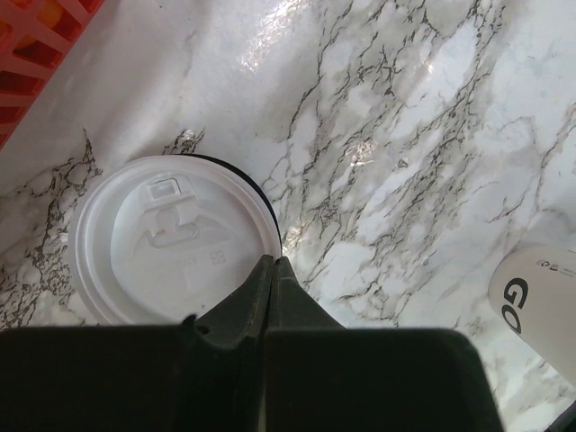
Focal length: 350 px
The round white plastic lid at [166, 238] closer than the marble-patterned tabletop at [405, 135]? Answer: yes
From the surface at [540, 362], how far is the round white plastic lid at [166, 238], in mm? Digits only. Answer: 305
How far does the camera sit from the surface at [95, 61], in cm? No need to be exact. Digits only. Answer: 17
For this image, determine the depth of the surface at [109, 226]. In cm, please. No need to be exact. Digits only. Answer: 16
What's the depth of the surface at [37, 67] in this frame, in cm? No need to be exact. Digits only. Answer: 13
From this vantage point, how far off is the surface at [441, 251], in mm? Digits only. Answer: 235
